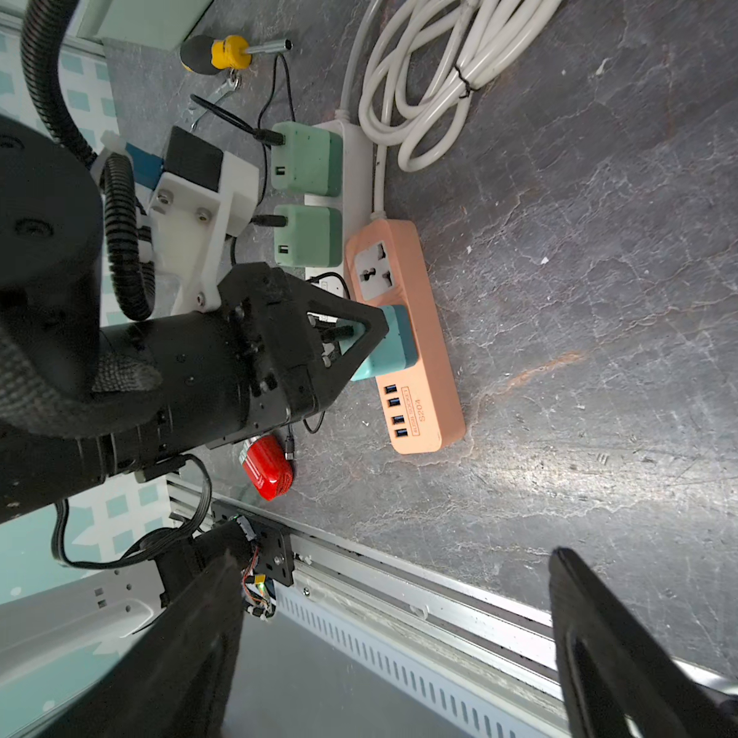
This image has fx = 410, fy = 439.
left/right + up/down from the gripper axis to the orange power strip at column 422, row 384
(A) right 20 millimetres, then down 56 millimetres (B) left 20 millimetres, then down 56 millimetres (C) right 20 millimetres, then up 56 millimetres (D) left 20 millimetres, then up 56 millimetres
A
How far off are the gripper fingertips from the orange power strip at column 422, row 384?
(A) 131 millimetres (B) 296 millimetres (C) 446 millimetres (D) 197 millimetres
D
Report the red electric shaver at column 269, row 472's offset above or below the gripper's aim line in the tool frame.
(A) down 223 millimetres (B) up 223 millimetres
A
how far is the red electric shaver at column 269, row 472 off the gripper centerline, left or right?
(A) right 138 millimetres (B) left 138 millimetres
B
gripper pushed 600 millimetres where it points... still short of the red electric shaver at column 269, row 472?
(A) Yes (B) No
B
